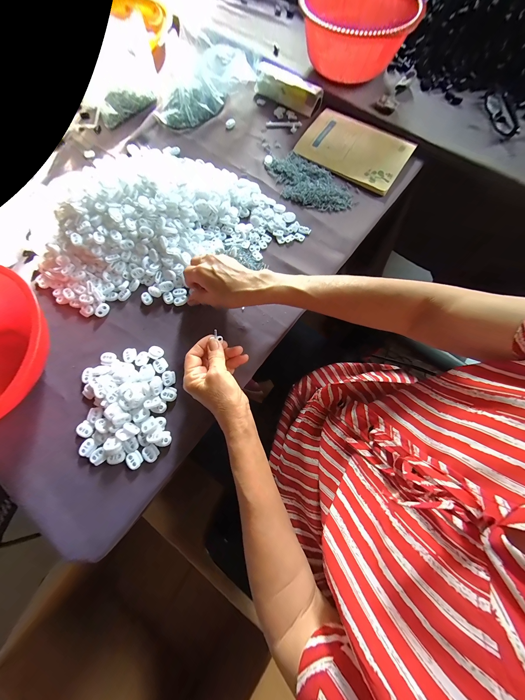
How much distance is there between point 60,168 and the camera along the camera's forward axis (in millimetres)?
453

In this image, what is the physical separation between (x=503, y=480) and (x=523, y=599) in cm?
6.7

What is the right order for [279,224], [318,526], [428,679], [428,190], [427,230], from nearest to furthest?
1. [428,679]
2. [318,526]
3. [279,224]
4. [428,190]
5. [427,230]

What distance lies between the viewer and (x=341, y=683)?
0.16 metres

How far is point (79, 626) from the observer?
54.1 cm

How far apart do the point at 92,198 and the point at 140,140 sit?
9.20 inches

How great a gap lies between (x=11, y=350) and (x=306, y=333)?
1.660 ft

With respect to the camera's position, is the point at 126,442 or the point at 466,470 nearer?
the point at 466,470

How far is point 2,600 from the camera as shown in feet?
3.05

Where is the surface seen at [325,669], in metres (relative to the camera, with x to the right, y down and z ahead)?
(0.049, 0.245, 0.171)

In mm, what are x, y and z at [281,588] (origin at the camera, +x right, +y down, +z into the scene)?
(19, 239, 223)

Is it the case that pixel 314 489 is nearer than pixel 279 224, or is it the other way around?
pixel 314 489

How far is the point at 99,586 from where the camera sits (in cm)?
62.1

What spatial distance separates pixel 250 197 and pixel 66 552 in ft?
1.93

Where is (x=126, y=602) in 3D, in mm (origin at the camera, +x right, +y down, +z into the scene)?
(-388, 717, 633)

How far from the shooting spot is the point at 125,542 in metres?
0.74

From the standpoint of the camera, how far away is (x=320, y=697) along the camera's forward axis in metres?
0.16

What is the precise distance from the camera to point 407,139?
45.8 centimetres

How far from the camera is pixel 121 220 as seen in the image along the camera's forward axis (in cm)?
35.9

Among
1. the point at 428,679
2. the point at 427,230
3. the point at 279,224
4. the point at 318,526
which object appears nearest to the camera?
the point at 428,679

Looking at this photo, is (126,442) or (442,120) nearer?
(126,442)

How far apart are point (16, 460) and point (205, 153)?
608 millimetres

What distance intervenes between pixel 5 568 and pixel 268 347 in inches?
64.24
